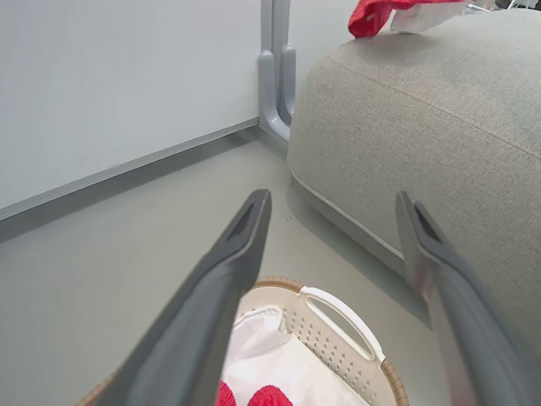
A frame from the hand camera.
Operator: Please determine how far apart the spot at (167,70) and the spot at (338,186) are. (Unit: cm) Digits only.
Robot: 36.6
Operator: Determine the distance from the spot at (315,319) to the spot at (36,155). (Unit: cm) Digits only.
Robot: 48.5
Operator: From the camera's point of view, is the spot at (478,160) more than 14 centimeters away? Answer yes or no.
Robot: yes
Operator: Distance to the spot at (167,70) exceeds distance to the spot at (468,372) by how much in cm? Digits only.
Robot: 51.2
